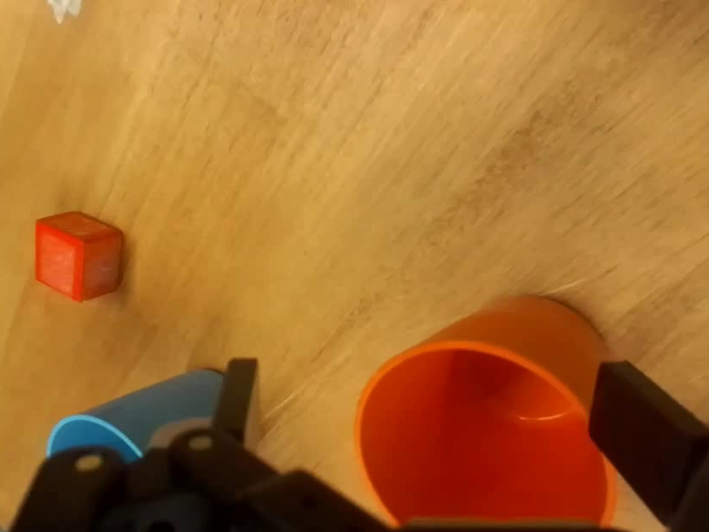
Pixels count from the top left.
Shifting my gaze from the red block @ (78, 242) to the orange cup @ (476, 449) in this shot, do my eyes move right or left?
Answer:
Right
Which appears later when sweeping across the photo from left to right, the blue cup @ (119, 425) or the orange cup @ (476, 449)?
Answer:
The orange cup
